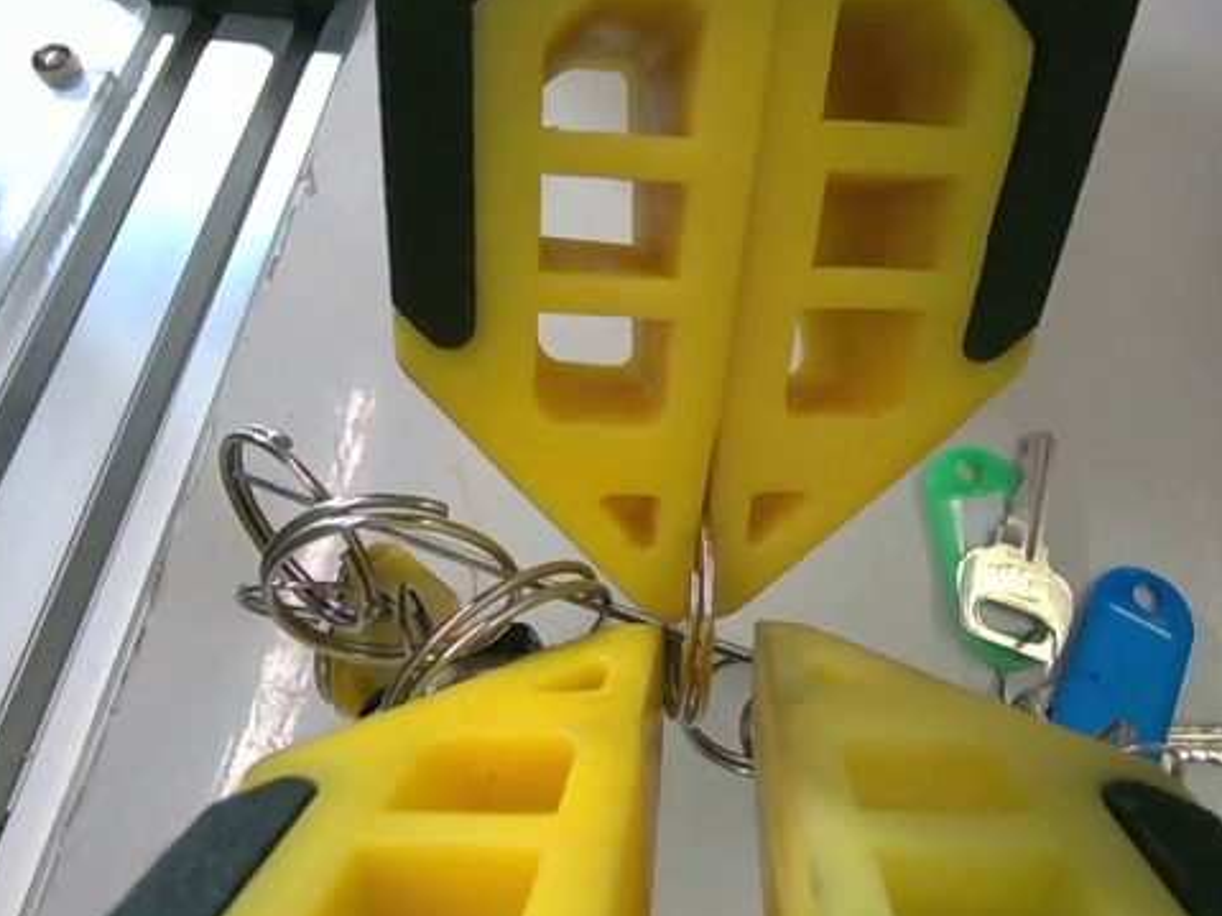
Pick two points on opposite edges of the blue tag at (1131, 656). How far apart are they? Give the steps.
True size ≈ 2.2 cm
Edges: (1074, 640), (1184, 671)
Size in pixels = sqrt((1184 - 1074)^2 + (671 - 640)^2) = 114 px
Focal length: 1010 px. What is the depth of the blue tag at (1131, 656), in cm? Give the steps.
Distance = focal length * true size / size in pixels = 1010 * 2.2 / 114 = 19.5 cm
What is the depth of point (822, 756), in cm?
6.7
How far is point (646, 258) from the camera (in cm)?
7.9
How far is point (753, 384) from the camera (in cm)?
8.0
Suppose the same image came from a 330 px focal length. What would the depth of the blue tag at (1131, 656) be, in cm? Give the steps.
Distance = focal length * true size / size in pixels = 330 * 2.2 / 114 = 6.4 cm
